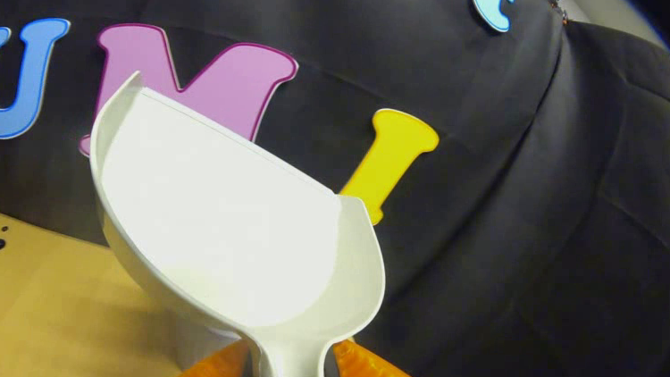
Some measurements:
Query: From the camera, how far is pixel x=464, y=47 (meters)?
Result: Maybe 0.36 meters.
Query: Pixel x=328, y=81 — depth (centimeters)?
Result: It's 33 centimeters away.
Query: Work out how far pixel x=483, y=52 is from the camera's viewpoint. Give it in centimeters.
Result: About 37 centimeters from the camera.
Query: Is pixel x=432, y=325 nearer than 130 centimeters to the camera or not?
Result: yes
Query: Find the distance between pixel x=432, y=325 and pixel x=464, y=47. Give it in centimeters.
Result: Approximately 64 centimeters.
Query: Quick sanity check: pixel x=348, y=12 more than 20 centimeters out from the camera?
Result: yes
